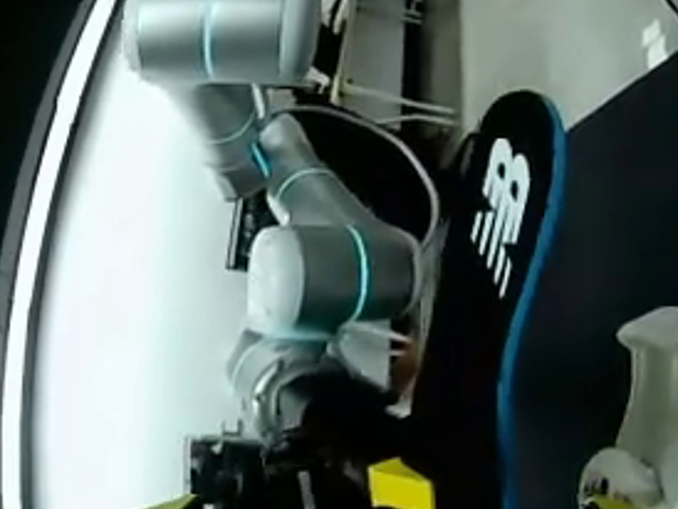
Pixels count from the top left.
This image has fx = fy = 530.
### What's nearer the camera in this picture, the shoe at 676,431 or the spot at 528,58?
The shoe at 676,431.

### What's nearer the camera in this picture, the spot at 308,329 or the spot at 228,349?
The spot at 308,329.

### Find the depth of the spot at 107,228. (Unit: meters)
3.24 metres.

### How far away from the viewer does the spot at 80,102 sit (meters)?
3.40 metres.

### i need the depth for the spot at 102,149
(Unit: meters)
3.36 metres.

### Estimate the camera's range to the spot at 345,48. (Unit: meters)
3.27 metres.

